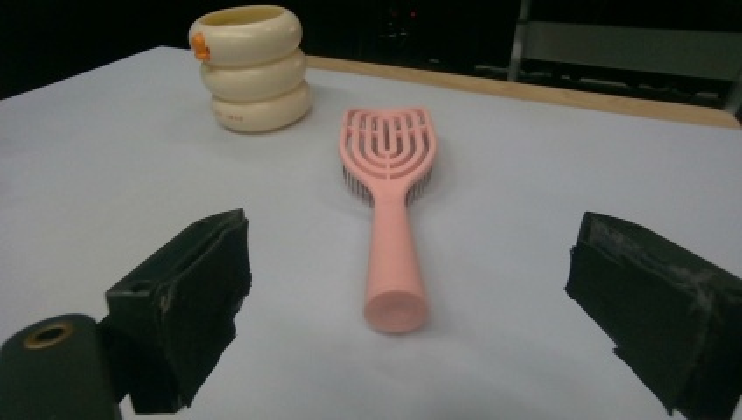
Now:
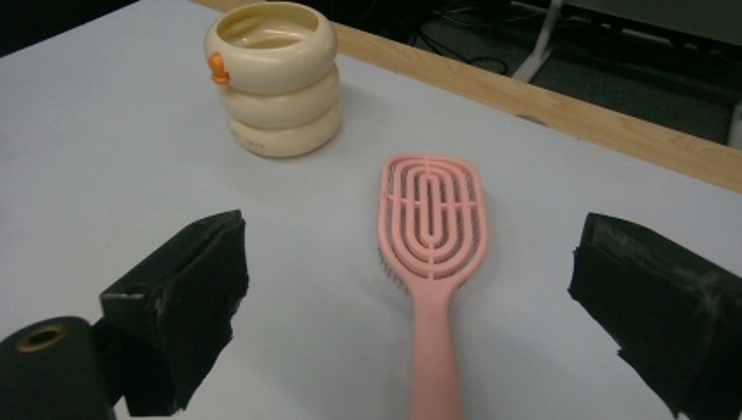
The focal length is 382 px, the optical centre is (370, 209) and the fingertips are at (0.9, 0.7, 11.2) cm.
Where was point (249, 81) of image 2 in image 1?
[226, 54]
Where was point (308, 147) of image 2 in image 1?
[282, 122]
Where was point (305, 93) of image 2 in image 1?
[274, 67]
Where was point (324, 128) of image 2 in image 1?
[295, 106]
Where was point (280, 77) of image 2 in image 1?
[252, 49]
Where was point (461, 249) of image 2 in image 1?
[414, 155]
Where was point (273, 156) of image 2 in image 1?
[251, 131]
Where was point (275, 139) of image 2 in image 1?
[251, 111]
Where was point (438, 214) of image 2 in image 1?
[393, 137]
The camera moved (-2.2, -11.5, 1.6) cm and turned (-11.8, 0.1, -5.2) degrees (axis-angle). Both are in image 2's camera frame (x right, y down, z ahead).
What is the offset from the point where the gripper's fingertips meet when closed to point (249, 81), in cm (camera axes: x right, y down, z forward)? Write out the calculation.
Match in image 1: (226, 54)
Lens distortion: small
Corrected for the turn = (226, 54) rotated by (11.8, -0.1, 5.2) degrees = (228, -62)
Disparity in y = -62 - 81 = -143 px
Pixels from centre = -62 - 209 = -271 px
Depth = (focal length * move down - pixels from centre * move ahead) / disparity = (382 * (-11.5) - (-271) * 1.6) / (-143) = (-4393 - (-433.6)) / (-143) = -3959.4 / (-143) = 27.7 cm
Right of the camera = (x - centre x) * depth / focal length = (249 - 370) * 27.7 / 382 = -8.8 cm
Down from the camera = (y - centre y) * depth / focal length = (81 - 209) * 27.7 / 382 = -9.3 cm
From the fingertips = (right, down, depth) - fingertips = (-8.8, -9.3, 27.7) - (0.9, 0.7, 11.2) = (-9.7, -10.0, 16.5) cm
Would the fingertips close on that exact spot? no
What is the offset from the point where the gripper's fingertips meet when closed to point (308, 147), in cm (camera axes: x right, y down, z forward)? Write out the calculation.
Match in image 1: (282, 122)
Lens distortion: small
Corrected for the turn = (282, 122) rotated by (11.8, -0.1, 5.2) degrees = (287, 25)
Disparity in y = 25 - 147 = -122 px
Pixels from centre = 25 - 209 = -184 px
Depth = (focal length * move down - pixels from centre * move ahead) / disparity = (382 * (-11.5) - (-184) * 1.6) / (-122) = (-4393 - (-294.4)) / (-122) = -4098.6 / (-122) = 33.6 cm
Right of the camera = (x - centre x) * depth / focal length = (308 - 370) * 33.6 / 382 = -5.5 cm
Down from the camera = (y - centre y) * depth / focal length = (147 - 209) * 33.6 / 382 = -5.5 cm
From the fingertips = (right, down, depth) - fingertips = (-5.5, -5.5, 33.6) - (0.9, 0.7, 11.2) = (-6.4, -6.2, 22.4) cm
Would the fingertips close on that exact spot? no
